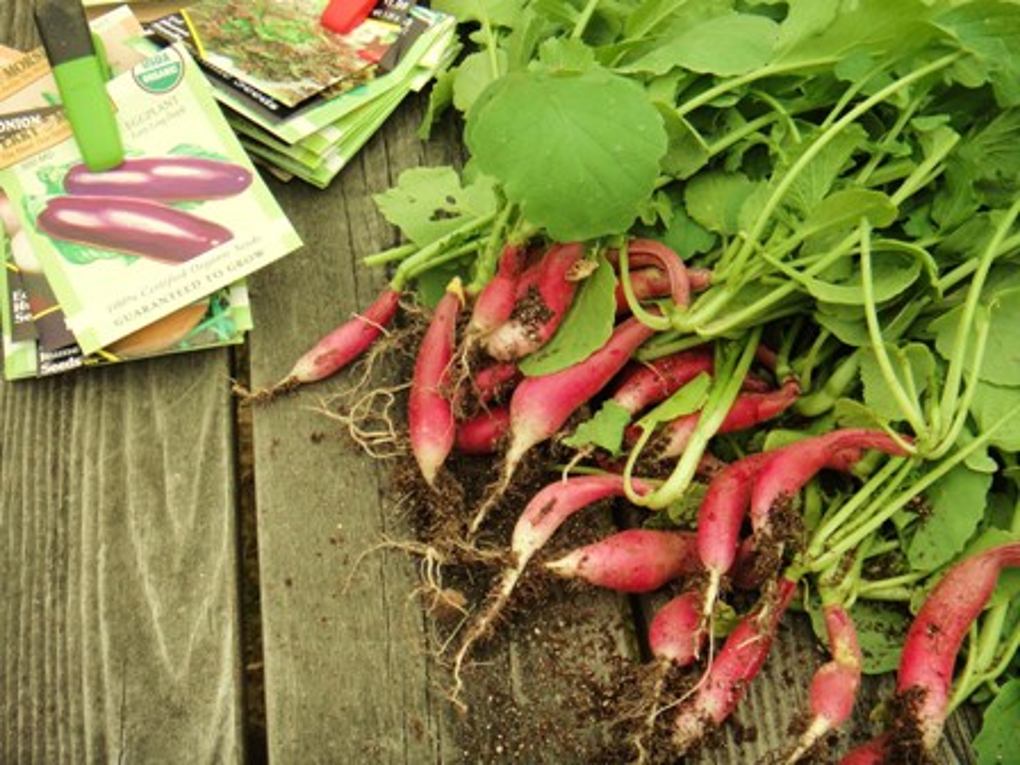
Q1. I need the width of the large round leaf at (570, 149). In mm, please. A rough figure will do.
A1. Approximately 66 millimetres.

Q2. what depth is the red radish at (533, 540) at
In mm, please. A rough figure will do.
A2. Approximately 606 millimetres.

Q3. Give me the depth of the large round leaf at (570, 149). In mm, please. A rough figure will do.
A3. Approximately 584 millimetres.

